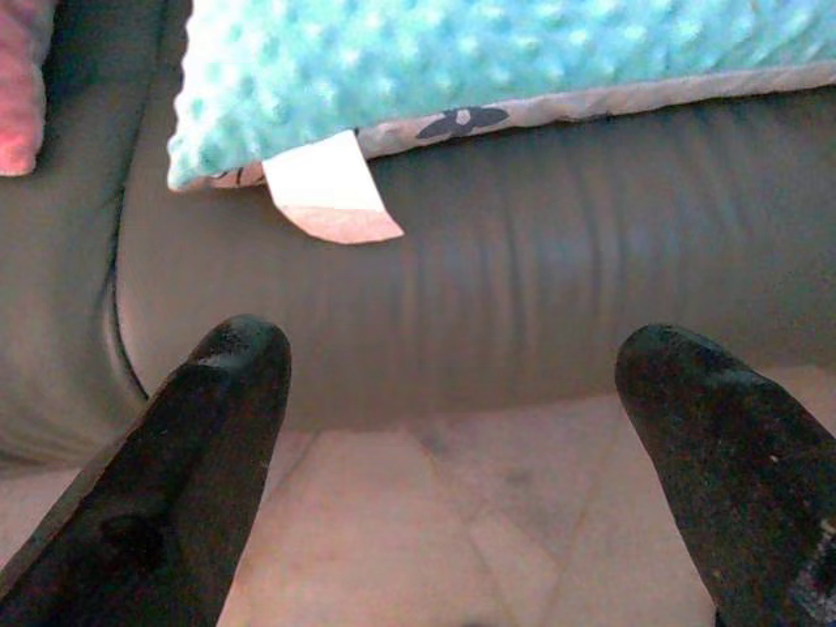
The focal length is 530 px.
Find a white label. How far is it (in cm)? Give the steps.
Pixel: (331, 191)
Opposite edges: (303, 147), (351, 243)
Size in the image = √((351 - 303)² + (243 - 147)²) = 107 px
Physical size ≈ 4.9 cm
Depth = focal length · physical size / size in the image = 530 · 4.9 / 107 = 24.3 cm
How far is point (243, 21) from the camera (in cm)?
22.6
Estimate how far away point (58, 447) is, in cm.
31.7
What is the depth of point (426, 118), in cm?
24.8
